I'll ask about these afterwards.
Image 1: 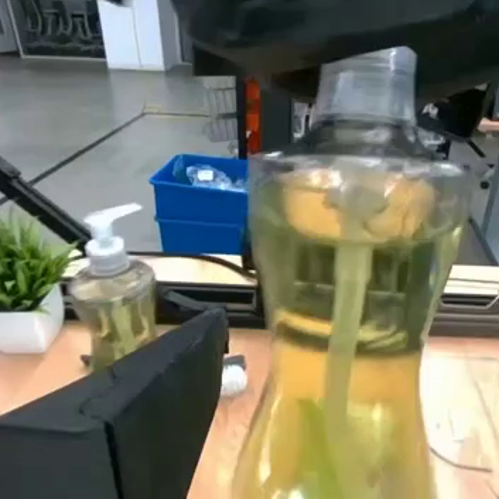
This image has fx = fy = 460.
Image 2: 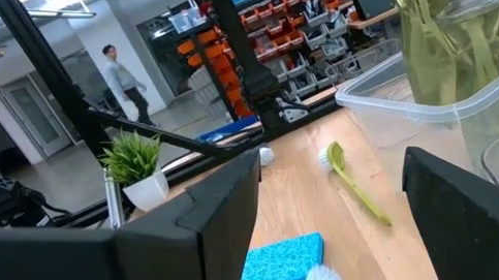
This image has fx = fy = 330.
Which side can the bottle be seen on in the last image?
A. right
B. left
A.
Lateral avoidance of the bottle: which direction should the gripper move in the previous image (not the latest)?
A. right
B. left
A.
